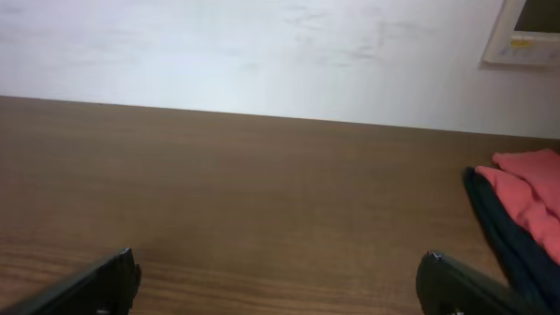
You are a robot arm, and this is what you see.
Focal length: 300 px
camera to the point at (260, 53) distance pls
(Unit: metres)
0.566m, roughly.

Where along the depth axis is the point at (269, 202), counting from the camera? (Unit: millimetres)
Approximately 387mm.

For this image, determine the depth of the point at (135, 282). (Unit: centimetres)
9.5cm.

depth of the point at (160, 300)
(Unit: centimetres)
It's 26.3cm away.

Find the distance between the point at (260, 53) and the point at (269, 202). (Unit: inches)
roughly 12.2in

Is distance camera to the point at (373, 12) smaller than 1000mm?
Yes.

